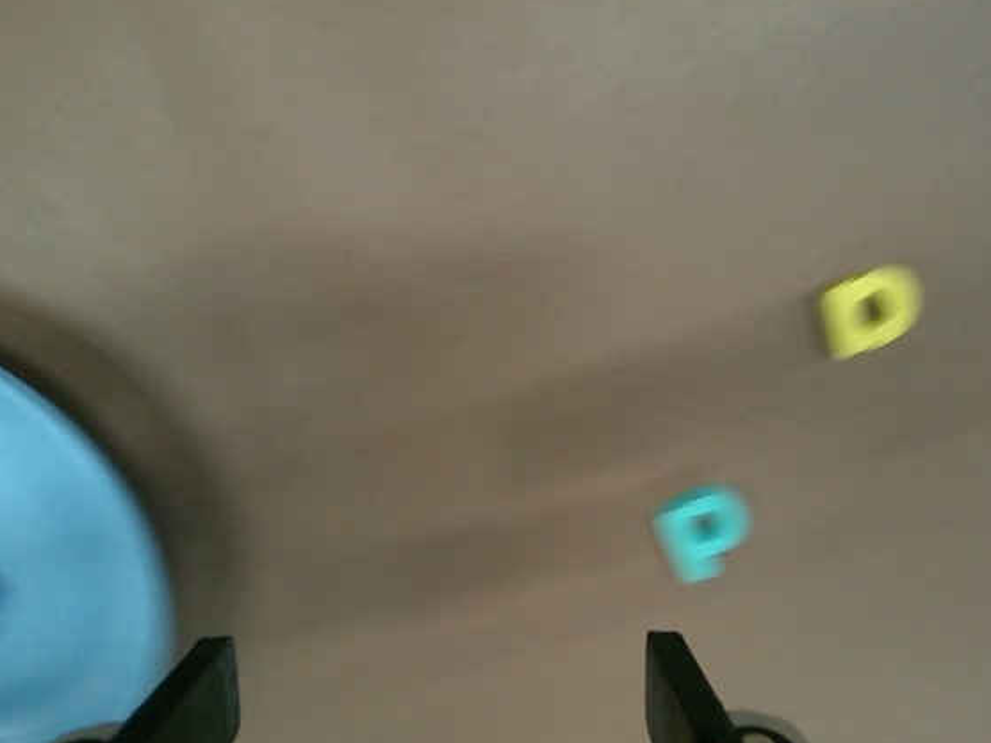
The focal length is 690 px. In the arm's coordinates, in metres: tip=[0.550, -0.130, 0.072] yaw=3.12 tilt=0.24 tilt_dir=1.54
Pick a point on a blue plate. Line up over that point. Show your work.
Blue plate: pixel (41, 587)
Where the gripper would land: (458, 490)
Gap right in the image ≈ -0.150 m
Gap up in the image ≈ -0.031 m
Image right, in the arm's axes = (cos(yaw), sin(yaw)) = (cos(3.12), sin(3.12)) = (-1.000, 0.022)
Image up, in the arm's axes = (-sin(yaw), cos(yaw)) = (-0.022, -1.000)
Move = gap right × image right + gap up × image up = -0.150 × (-1.000, 0.022) + (-0.031) × (-0.022, -1.000) = (0.151, 0.028) m
New position = tip + move = (0.550, -0.130) + (0.151, 0.028) = (0.701, -0.102) m
Distance to move = √(0.151² + 0.028²) = 0.154 m
Lined up to begin with (within 0.02 m)? 0.154 ≥ 0.02, so no
